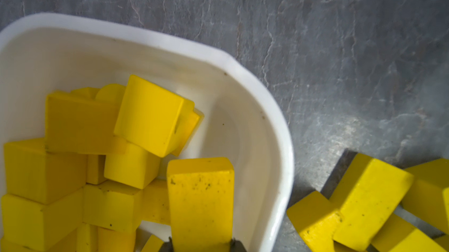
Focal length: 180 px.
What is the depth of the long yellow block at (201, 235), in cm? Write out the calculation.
Physical size: about 2.7 cm
Edges: (171, 235), (231, 235)
Apparent size = 231 - 171 = 60 px
Distance = focal length * physical size / apparent size = 180 * 2.7 / 60 = 8.1 cm
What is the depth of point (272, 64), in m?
0.130
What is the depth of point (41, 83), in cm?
10.7
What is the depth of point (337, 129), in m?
0.131
